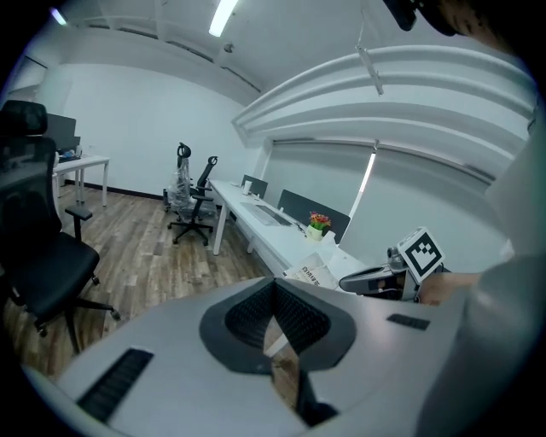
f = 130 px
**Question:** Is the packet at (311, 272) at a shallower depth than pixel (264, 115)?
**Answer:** yes

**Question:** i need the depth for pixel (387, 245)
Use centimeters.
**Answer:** approximately 85.0 centimeters

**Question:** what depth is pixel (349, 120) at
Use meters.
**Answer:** approximately 1.012 meters

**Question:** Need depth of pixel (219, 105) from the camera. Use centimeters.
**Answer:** approximately 208.1 centimeters

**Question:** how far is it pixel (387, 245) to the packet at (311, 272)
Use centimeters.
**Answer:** approximately 108.0 centimeters

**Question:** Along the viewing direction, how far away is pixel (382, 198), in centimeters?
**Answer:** approximately 92.7 centimeters

